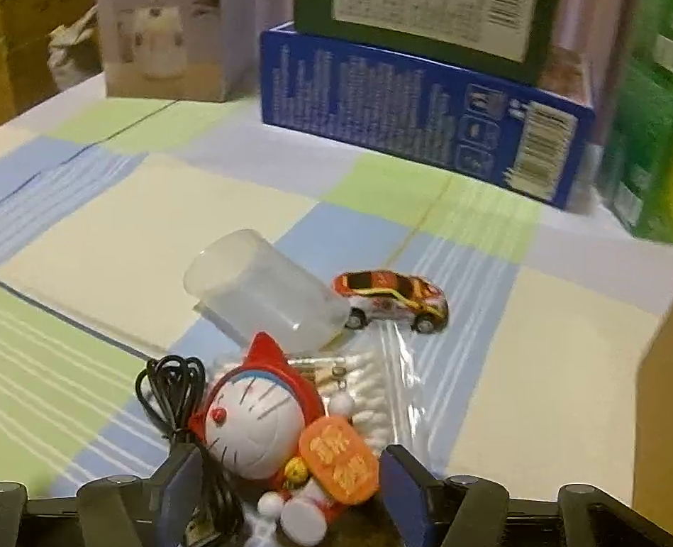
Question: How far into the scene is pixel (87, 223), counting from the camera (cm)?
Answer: That's 33.6 cm.

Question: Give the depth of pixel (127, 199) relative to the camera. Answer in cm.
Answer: Depth: 36.2 cm.

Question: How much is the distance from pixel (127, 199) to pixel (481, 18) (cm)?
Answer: Roughly 29.0 cm in a straight line.

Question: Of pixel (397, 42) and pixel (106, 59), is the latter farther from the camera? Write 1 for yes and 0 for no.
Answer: 1

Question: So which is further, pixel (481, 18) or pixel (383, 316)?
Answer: Pixel (481, 18) is further away.

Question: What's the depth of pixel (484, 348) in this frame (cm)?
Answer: 27.8 cm.

